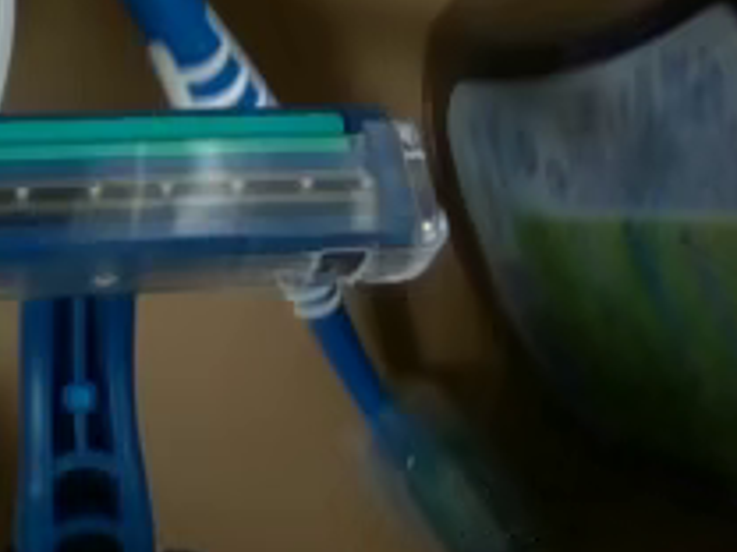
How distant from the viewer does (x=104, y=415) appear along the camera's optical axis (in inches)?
3.48

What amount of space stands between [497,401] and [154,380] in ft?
0.194

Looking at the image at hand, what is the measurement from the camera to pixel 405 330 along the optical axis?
0.204m

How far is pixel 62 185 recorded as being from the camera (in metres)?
0.073

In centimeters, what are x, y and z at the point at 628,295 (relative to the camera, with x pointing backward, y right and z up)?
(-15.6, 3.1, -0.2)

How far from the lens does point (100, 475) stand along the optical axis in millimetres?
88

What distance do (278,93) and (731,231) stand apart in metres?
0.089

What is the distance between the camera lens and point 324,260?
0.079 meters

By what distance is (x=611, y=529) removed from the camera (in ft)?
0.656

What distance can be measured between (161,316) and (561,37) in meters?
0.081

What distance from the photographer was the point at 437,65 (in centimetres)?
19.5

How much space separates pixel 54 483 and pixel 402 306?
121mm

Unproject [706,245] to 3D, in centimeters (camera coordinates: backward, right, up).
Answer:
(-13.4, 3.5, 0.4)

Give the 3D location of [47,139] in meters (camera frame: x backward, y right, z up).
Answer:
(-0.074, -0.021, 0.009)

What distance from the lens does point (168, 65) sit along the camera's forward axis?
0.149 m

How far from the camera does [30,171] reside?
0.240 feet
